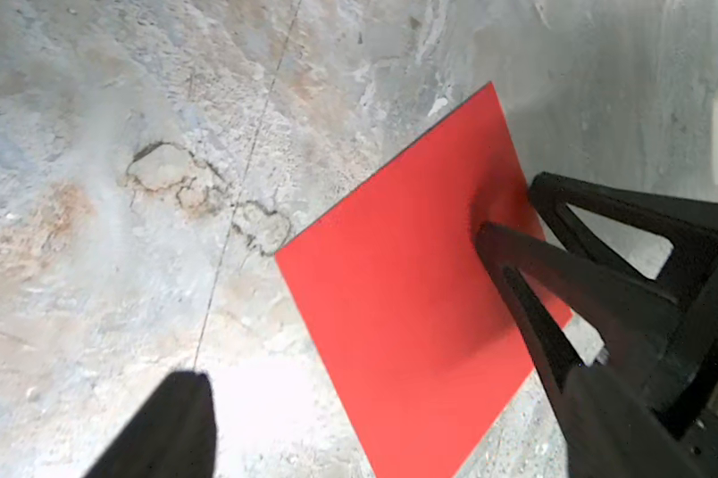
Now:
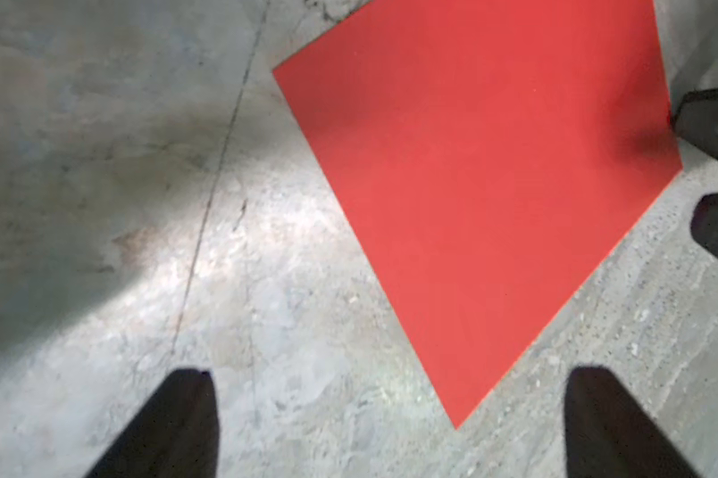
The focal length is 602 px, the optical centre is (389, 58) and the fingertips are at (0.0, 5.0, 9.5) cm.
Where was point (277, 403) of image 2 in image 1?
out of view
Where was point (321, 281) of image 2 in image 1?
[268, 447]
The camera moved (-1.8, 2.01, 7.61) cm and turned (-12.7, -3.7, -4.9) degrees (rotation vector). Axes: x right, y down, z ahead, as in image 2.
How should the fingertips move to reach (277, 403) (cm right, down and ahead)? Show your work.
Match in image 1: out of view, so can't triangulate
Depth by eye: about 14.1 cm
Right of the camera: about -2.6 cm
Down from the camera: about 7.6 cm
From the fingertips = (right, down, depth) - fingertips = (-2.6, 7.6, 14.1) - (0.0, 5.0, 9.5) = (-2.6, 2.6, 4.6) cm
Is that point where the fingertips would close? no
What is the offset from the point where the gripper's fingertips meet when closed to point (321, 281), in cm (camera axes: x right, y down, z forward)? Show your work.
Match in image 1: (268, 447)
Lens distortion: small
Corrected for the turn = (268, 447) rotated by (12.7, 3.7, 4.9) degrees = (295, 268)
Parallax in x = 295 - 321 = -26 px
Pixels from centre = 295 - 389 = -94 px
Depth = (focal length * move right - pixels from centre * move ahead) / parallax = (602 * (-1.8) - (-94) * 7.61) / (-26) = (-1083.6 - (-715.34)) / (-26) = -368.26 / (-26) = 14.2 cm
Right of the camera: about -1.6 cm
Down from the camera: about 5.0 cm
From the fingertips = (right, down, depth) - fingertips = (-1.6, 5.0, 14.2) - (0.0, 5.0, 9.5) = (-1.6, 0.0, 4.7) cm
Is that point where the fingertips would close? no
